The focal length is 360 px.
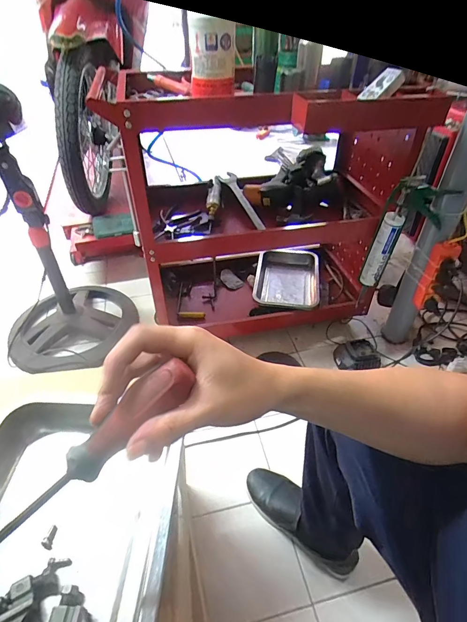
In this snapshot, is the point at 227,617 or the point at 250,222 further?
the point at 250,222

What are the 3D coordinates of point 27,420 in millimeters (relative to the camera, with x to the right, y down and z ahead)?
(-231, 123, 406)

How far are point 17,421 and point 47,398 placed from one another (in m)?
0.037

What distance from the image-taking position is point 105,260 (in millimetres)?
1403

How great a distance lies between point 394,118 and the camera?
1.847ft

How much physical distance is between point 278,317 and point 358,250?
13.73 inches

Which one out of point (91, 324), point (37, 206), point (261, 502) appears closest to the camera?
point (261, 502)

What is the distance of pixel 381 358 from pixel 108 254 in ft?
3.439

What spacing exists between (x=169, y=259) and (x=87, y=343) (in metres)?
0.470

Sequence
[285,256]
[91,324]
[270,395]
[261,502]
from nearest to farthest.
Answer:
[270,395], [261,502], [91,324], [285,256]

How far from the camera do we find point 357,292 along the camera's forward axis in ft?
3.822

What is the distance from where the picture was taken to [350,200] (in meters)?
1.038

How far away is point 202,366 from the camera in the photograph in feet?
0.853

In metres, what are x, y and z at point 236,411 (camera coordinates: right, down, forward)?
(0.002, 0.073, 0.262)

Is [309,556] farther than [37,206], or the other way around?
[37,206]

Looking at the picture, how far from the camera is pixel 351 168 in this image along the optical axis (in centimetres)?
103.0

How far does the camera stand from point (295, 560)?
72.0cm

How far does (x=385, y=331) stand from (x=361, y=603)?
0.706m

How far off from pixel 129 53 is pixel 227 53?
723 mm

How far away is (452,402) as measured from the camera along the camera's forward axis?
0.343 metres

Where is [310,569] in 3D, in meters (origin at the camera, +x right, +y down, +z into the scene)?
(0.149, 0.504, 0.702)

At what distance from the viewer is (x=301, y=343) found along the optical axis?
1.145 m
